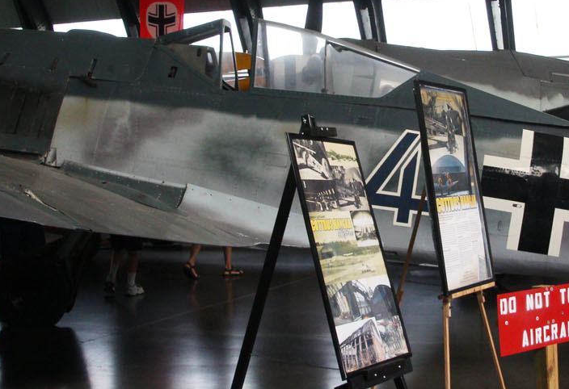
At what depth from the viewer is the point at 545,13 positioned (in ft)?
54.0

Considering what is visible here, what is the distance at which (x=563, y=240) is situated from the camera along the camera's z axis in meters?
5.17

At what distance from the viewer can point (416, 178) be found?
5.23 m

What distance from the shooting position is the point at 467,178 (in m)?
3.79

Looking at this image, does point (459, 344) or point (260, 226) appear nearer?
point (260, 226)

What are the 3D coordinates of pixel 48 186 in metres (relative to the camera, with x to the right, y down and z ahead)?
(-1.21, -0.05, 4.77)

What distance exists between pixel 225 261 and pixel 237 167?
217 inches

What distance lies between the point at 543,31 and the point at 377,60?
12.0 meters

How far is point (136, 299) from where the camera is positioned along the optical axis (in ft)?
29.6

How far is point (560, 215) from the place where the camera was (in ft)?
16.9

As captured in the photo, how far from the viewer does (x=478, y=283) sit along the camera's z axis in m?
3.72

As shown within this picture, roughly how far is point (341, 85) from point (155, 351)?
2361 mm

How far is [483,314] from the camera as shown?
3860 mm

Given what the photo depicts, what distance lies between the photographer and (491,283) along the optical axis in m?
3.78

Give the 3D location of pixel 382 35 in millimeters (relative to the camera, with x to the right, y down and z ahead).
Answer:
(1992, -3237, 17933)

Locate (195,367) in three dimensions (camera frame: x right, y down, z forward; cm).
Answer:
(-56, 111, 595)

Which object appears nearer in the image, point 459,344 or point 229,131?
point 229,131

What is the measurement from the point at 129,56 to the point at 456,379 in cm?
290

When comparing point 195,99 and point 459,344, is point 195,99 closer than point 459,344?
Yes

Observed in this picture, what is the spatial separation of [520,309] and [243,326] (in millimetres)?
3663

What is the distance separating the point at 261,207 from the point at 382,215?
0.72 metres
